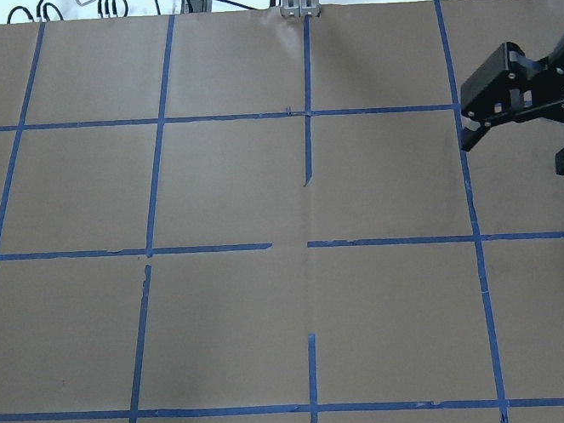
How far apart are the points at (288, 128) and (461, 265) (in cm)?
35.6
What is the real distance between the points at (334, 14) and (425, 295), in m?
0.553
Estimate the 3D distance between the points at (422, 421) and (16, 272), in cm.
62.7
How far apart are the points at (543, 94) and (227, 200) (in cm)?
56.5
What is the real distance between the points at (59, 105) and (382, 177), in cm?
56.7
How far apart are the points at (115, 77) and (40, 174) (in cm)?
21.8
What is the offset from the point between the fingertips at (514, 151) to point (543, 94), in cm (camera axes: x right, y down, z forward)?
-1.1, -2.7, -8.8
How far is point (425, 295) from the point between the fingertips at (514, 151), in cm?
34.8
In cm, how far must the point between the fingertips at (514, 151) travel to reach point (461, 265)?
35.6
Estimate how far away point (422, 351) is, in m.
0.806
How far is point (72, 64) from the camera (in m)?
1.055
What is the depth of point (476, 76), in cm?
44.1
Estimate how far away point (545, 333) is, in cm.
80.9
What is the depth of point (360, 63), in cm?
102.4
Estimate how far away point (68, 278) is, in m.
0.882
